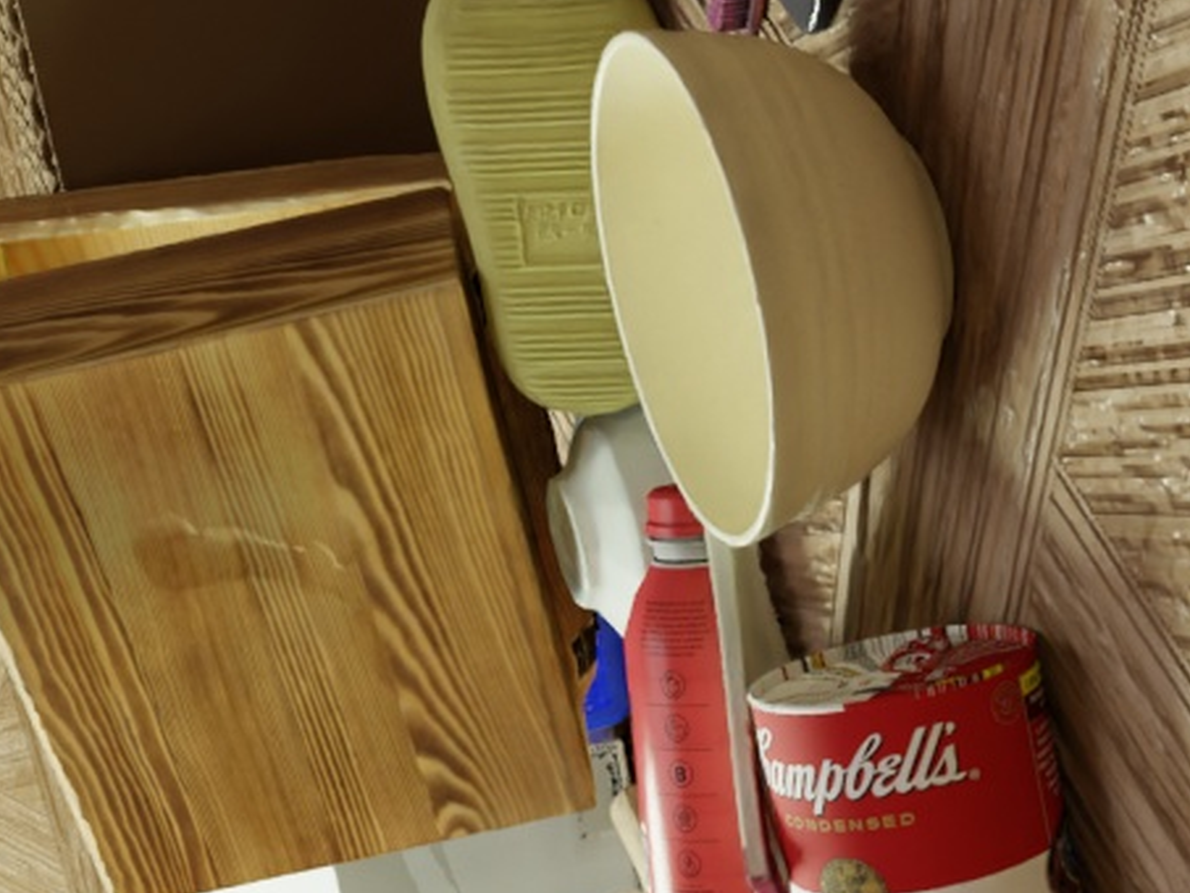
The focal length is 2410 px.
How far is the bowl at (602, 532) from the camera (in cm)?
101.0
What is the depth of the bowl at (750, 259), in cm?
70.8
